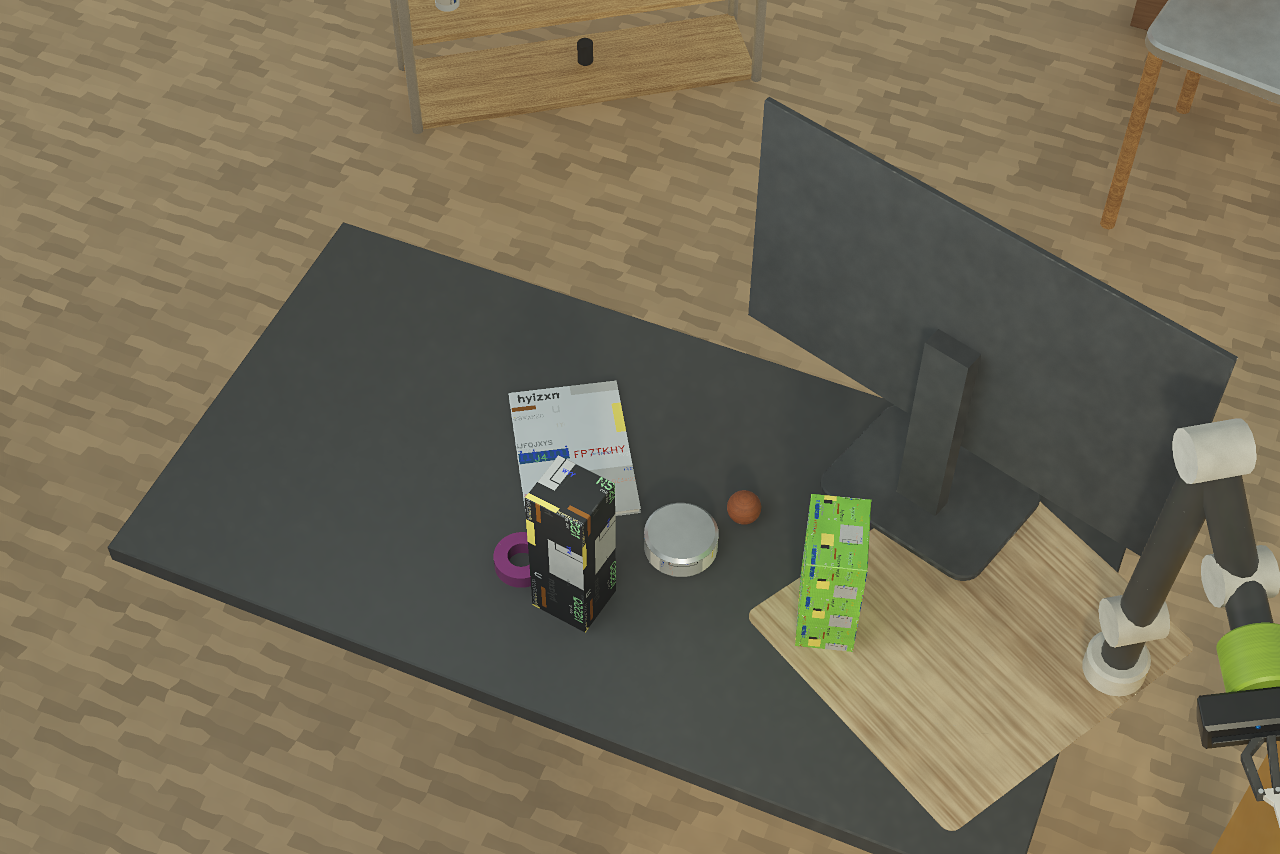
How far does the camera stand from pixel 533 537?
6.614 ft

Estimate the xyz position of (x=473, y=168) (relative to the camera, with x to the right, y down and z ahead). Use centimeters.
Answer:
(-32.7, -50.8, 371.4)

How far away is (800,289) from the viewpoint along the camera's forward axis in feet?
7.014

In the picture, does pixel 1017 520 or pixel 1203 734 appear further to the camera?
pixel 1017 520

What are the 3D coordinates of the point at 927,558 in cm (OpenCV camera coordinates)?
(32.9, 15.0, 216.0)

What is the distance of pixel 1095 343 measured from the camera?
1.867 m

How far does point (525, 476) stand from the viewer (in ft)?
7.312

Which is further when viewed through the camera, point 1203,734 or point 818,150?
point 818,150

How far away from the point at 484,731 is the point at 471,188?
46.96 inches

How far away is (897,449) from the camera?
2254 mm

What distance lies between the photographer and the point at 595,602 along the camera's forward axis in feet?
6.867

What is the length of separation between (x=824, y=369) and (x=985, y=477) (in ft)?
3.901

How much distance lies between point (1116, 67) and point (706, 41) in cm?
84.9

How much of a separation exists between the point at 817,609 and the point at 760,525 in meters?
0.191

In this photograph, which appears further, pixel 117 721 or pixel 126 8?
pixel 126 8

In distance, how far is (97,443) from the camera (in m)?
3.294

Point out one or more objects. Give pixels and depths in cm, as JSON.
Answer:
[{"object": "book", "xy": [575, 436], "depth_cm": 226.5}, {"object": "ball", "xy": [744, 507], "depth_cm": 217.0}]

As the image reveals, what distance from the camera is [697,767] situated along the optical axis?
2006 millimetres
